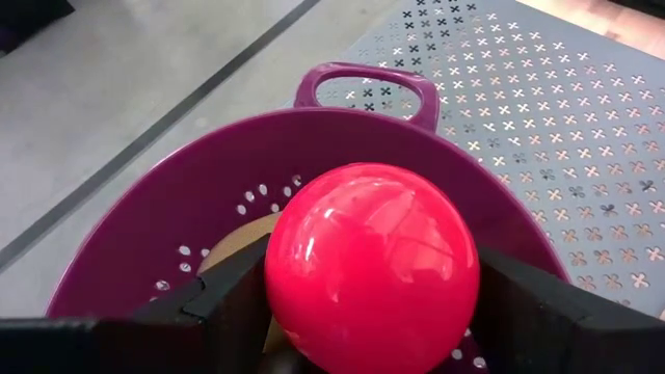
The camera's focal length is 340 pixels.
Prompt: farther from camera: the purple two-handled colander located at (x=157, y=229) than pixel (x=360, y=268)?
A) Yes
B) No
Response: A

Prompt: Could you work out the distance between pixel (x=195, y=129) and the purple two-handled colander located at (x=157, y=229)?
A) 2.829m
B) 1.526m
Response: B

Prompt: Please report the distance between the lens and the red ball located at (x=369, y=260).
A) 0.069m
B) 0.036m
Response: A

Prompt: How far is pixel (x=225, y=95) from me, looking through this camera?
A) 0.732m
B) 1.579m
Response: B

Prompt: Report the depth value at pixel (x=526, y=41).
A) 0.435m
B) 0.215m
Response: B

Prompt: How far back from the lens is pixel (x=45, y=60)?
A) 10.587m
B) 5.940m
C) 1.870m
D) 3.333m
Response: C

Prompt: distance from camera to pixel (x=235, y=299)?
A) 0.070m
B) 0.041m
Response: A

